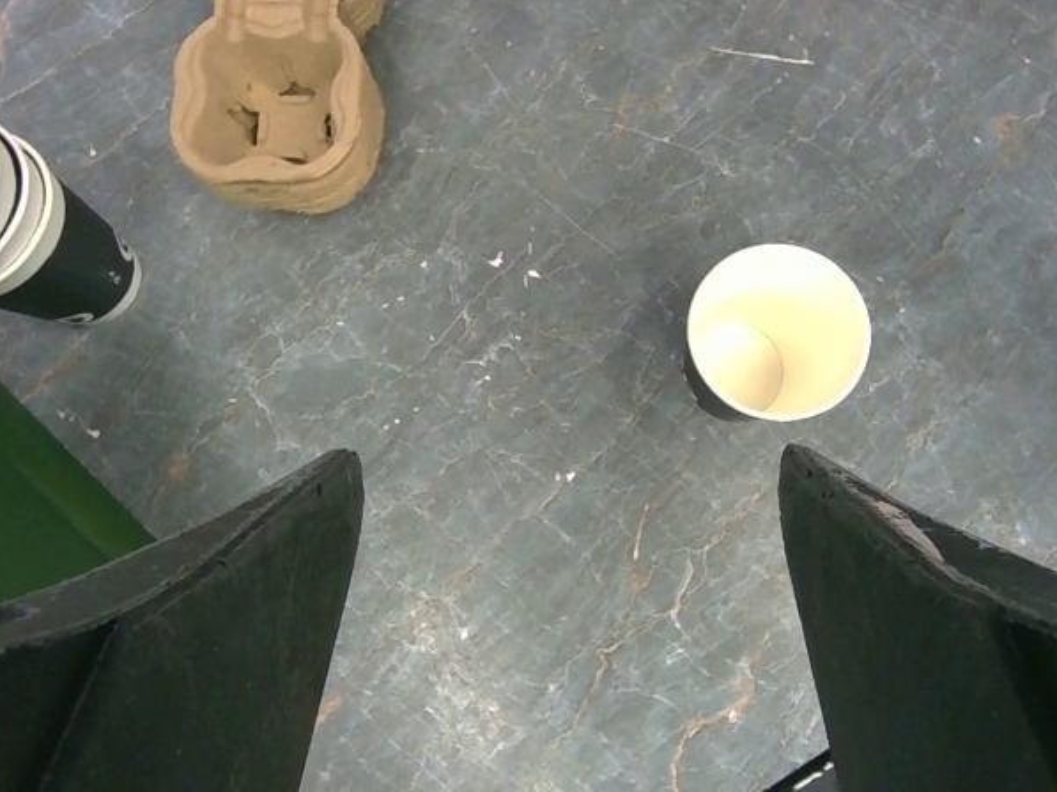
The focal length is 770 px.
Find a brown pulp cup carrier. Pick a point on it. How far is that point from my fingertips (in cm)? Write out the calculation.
Where the fingertips would meet: pixel (566, 465), depth: about 14.9 cm
Brown pulp cup carrier: pixel (275, 123), depth: about 46.0 cm
Ahead = object depth - fingertip depth = 46.0 - 14.9 = 31.1 cm
Right of the fingertips: about -18.0 cm
Down from the fingertips: about -16.7 cm
Total distance = sqrt(ahead^2 + right^2 + down^2) = sqrt(31.1^2 + (-18.0)^2 + (-16.7)^2) = 39.6 cm
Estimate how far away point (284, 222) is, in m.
0.491
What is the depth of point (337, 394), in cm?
47.0
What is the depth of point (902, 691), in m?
0.093
